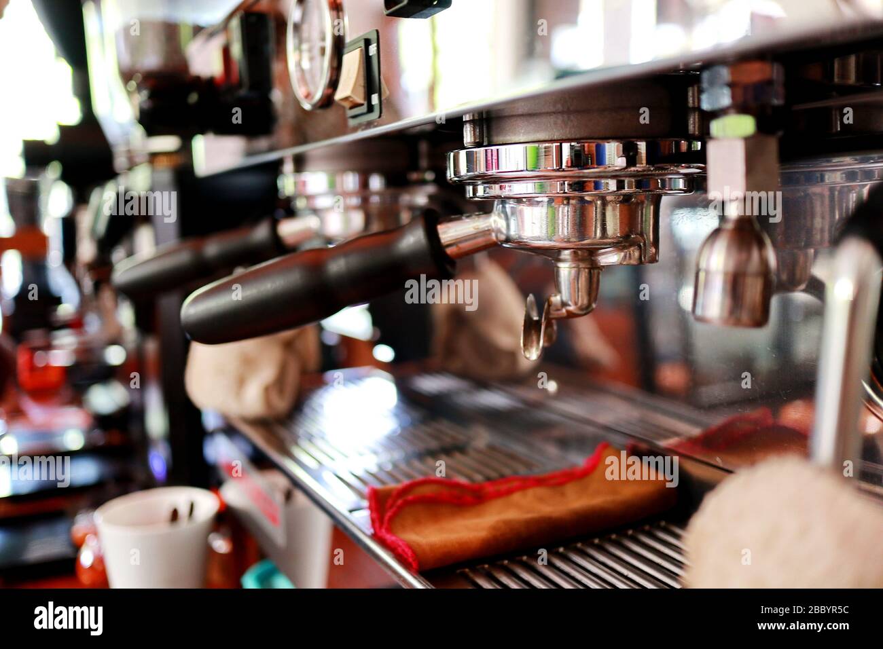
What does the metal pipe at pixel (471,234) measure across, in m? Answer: approx. 0.015 m
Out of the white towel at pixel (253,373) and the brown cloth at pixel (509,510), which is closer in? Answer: the brown cloth
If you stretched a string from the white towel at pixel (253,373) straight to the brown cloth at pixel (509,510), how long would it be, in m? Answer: approx. 0.247 m
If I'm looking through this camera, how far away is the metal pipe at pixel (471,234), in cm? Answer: approx. 53.0 cm
